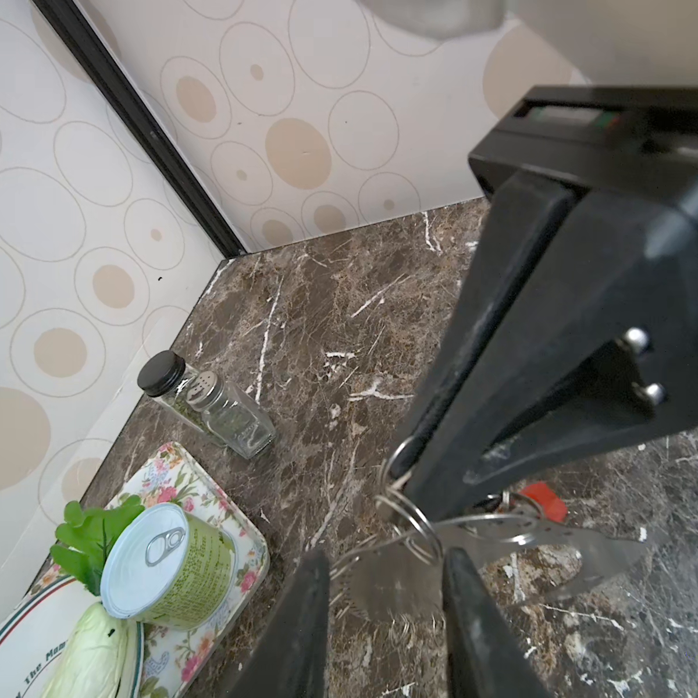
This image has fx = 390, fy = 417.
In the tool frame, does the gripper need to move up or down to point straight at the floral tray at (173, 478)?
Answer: Down.
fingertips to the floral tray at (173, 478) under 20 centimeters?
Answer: No.
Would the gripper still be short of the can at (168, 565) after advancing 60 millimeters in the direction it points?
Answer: Yes.
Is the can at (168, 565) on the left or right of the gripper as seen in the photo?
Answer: left
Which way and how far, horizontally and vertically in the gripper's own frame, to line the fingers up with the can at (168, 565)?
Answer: 15.3 centimeters left, 17.0 centimeters down.
